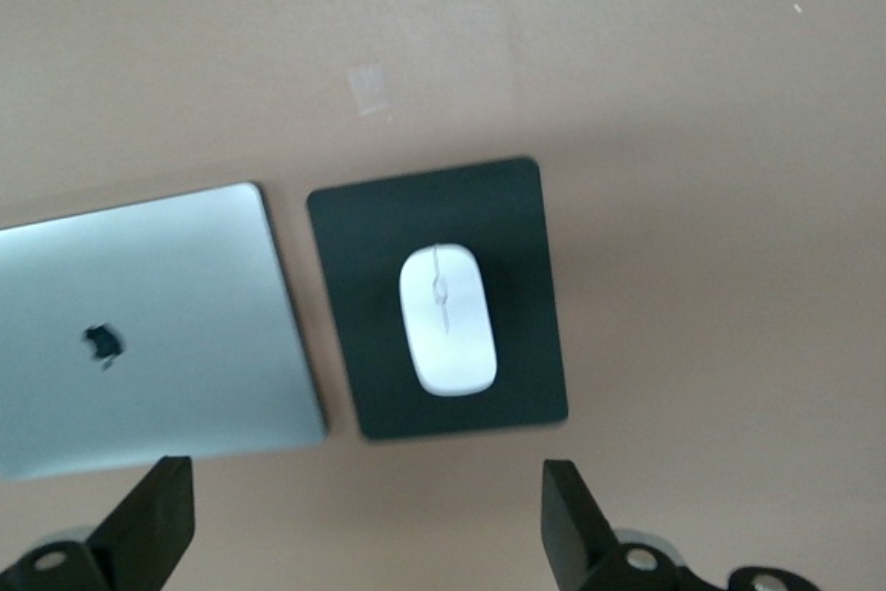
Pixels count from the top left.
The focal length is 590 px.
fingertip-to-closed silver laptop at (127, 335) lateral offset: Left: 20 cm
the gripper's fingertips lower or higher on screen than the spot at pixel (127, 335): Lower
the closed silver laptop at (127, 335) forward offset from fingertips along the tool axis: 29 cm
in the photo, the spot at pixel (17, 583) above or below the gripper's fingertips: Below
